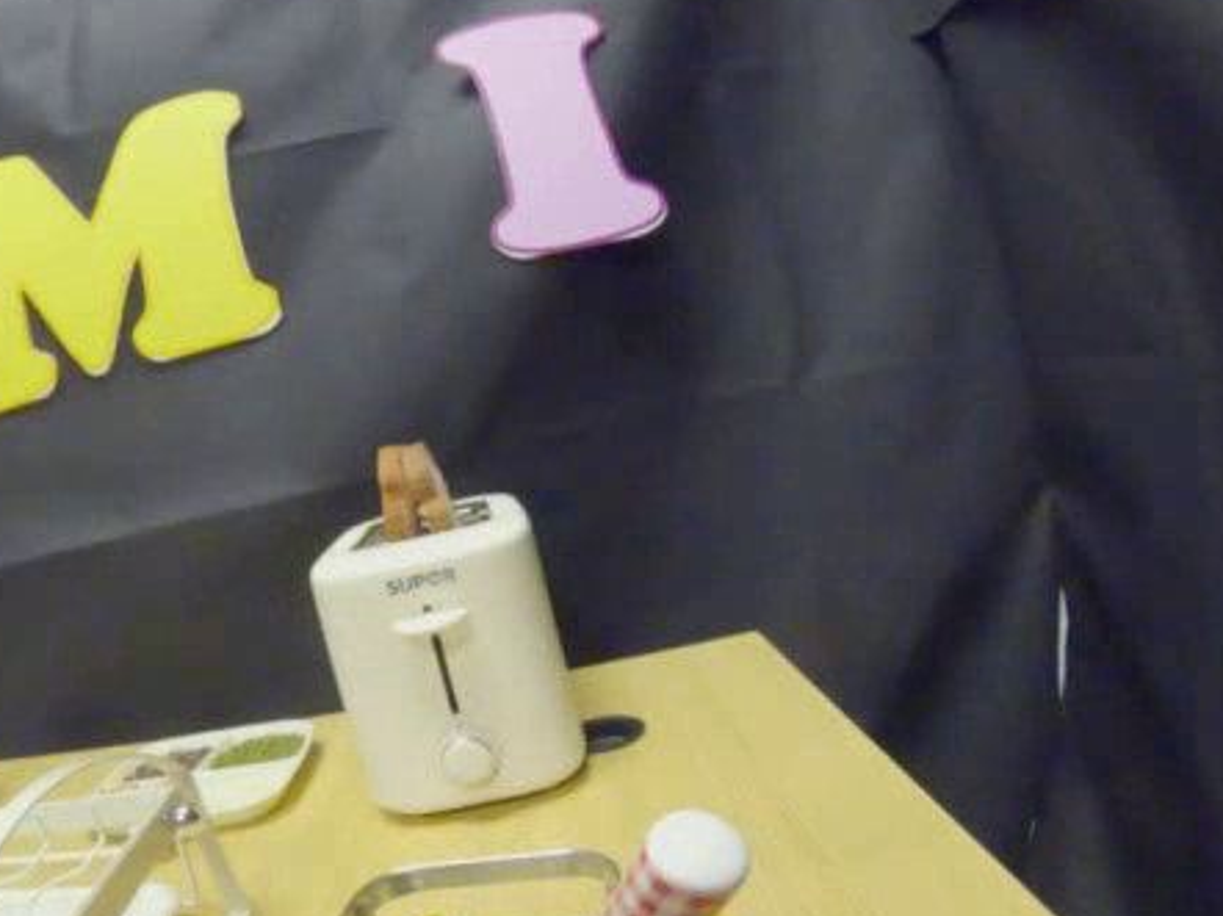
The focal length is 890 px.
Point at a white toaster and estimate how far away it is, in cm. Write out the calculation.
Pixel: (430, 601)
Edges: (337, 683), (555, 630)
Apparent size = √((555 − 337)² + (683 − 630)²) = 224 px
Real size ≈ 11.7 cm
Depth = focal length × real size ÷ apparent size = 890 × 11.7 ÷ 224 = 46.5 cm
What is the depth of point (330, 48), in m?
0.69
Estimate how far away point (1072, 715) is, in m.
0.82
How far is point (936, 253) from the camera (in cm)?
74.8
